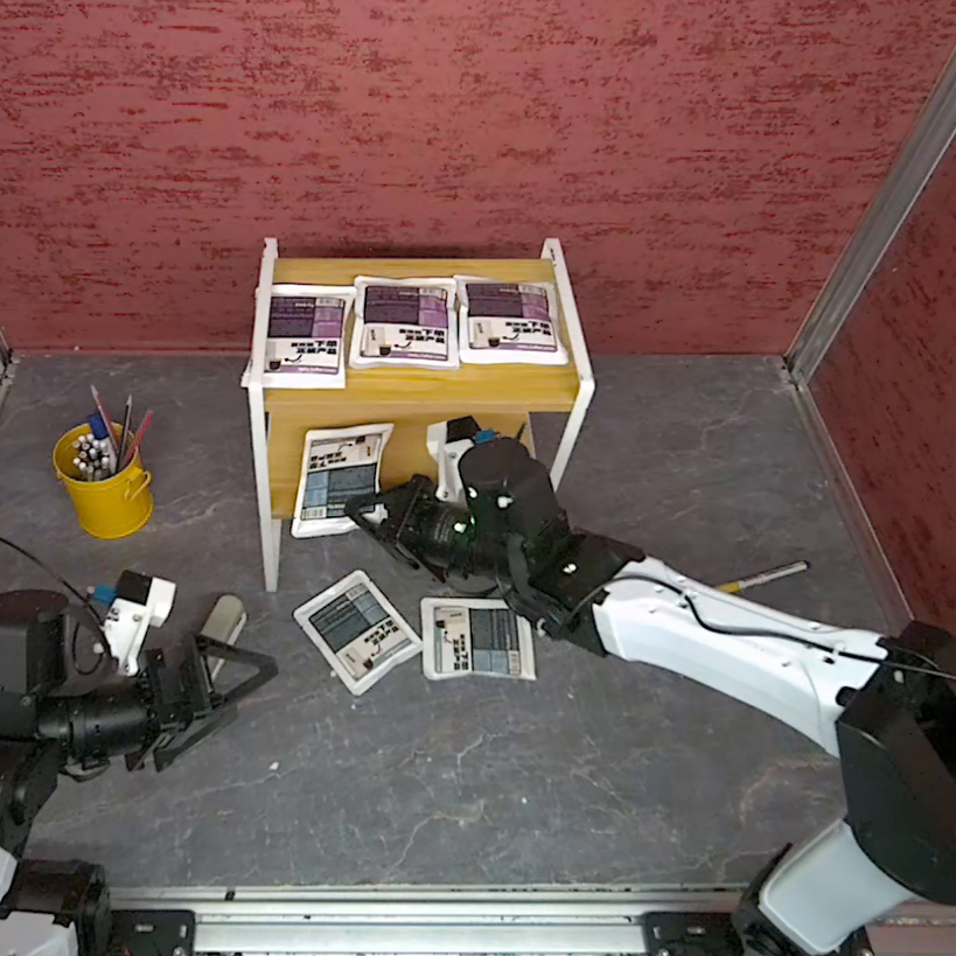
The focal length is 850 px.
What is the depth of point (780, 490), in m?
1.10
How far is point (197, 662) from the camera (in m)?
0.63
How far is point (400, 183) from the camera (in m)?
1.05
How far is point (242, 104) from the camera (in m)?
0.96
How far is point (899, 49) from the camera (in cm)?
92.1
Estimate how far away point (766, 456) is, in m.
1.13
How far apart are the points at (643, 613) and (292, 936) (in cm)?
46.4
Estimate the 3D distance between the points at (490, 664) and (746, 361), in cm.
64.0
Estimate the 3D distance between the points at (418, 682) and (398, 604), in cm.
9.5
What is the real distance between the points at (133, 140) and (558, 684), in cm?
79.1
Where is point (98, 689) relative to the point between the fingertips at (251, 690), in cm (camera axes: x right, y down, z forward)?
-10.4, -2.3, -7.5
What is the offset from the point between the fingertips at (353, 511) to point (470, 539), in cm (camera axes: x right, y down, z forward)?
10.1, 1.4, -10.8
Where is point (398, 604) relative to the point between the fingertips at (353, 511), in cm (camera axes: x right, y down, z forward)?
5.1, 12.0, 15.3
